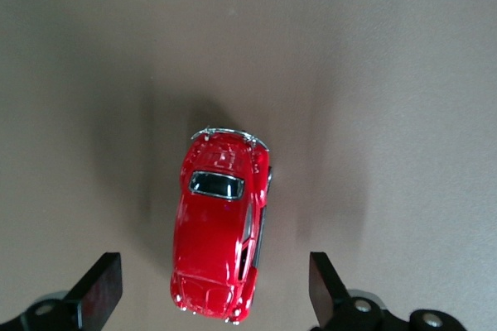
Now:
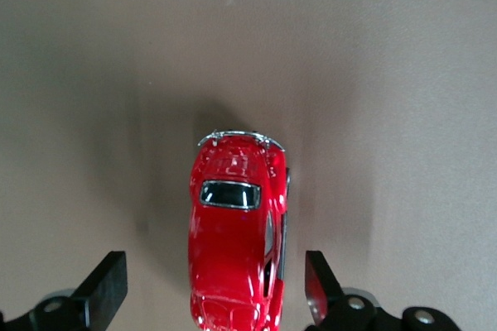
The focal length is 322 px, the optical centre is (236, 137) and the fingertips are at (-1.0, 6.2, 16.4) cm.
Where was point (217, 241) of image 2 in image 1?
[200, 226]
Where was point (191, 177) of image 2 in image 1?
[182, 167]
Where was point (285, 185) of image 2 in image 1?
[266, 182]
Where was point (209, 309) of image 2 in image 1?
[187, 290]
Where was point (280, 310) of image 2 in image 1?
[251, 295]
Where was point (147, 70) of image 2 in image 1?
[150, 67]
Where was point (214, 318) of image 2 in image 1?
[191, 298]
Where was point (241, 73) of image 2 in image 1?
[236, 76]
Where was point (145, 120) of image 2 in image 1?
[144, 113]
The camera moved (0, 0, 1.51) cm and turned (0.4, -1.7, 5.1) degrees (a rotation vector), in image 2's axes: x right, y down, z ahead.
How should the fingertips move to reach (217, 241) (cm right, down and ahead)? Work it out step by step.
Same point in image 1: (200, 226)
Lens distortion: small
With the camera's turn undone = (200, 226) rotated by (-0.4, 1.7, -5.1) degrees = (218, 231)
Parallax in y = 231 − 241 = -10 px
Pixels from centre = 231 − 137 = 94 px
Depth = (focal length × move down − pixels from centre × move ahead) ÷ parallax = (322 × 0 − 94 × 1.51) ÷ (-10) = (0 − 141.94) ÷ (-10) = -141.94 ÷ (-10) = 14.2 cm
Right of the camera = (x − centre x) × depth ÷ focal length = (217 − 236) × 14.2 ÷ 322 = -0.8 cm
Down from the camera = (y − centre y) × depth ÷ focal length = (241 − 137) × 14.2 ÷ 322 = 4.6 cm
From the fingertips = (right, down, depth) − fingertips = (-0.8, 4.6, 14.2) − (-1.0, 6.2, 16.4) = (0.2, -1.6, -2.2) cm
Is that point where the fingertips would close? no
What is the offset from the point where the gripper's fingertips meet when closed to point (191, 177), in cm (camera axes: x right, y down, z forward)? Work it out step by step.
Same point in image 1: (182, 167)
Lens distortion: small
With the camera's turn undone = (182, 167) rotated by (-0.4, 1.7, -5.1) degrees = (195, 173)
Parallax in x = 195 − 191 = 4 px, too small to triangulate
Estimated depth ≈ 14.6 cm
Right of the camera = (x − centre x) × depth ÷ focal length = (191 − 236) × 14.6 ÷ 322 = -2.0 cm
Down from the camera = (y − centre y) × depth ÷ focal length = (177 − 137) × 14.6 ÷ 322 = 1.8 cm
From the fingertips = (right, down, depth) − fingertips = (-2.0, 1.8, 14.6) − (-1.0, 6.2, 16.4) = (-1.0, -4.4, -1.8) cm
Is that point where the fingertips would close? no
